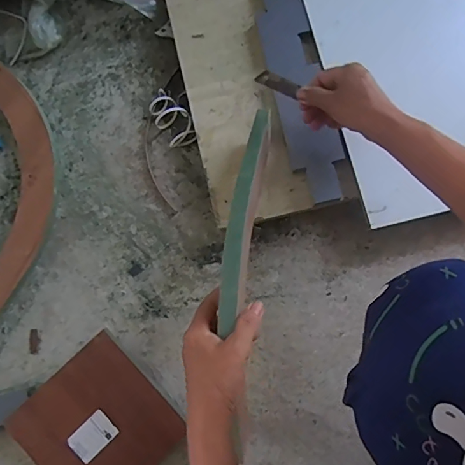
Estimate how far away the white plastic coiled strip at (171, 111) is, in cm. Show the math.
Edge pixels: (163, 88), (179, 147)
True size: about 8.9 cm
Size in the image = sqrt((179 - 163)^2 + (147 - 88)^2) = 61 px
Focal length: about 450 px
Distance = focal length * true size / size in the image = 450 * 8.9 / 61 = 65.7 cm
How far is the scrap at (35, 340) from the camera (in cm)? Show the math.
Edge pixels: (35, 328), (35, 354)
True size: about 3.7 cm
Size in the image = 354 - 328 = 26 px
Distance = focal length * true size / size in the image = 450 * 3.7 / 26 = 64.0 cm
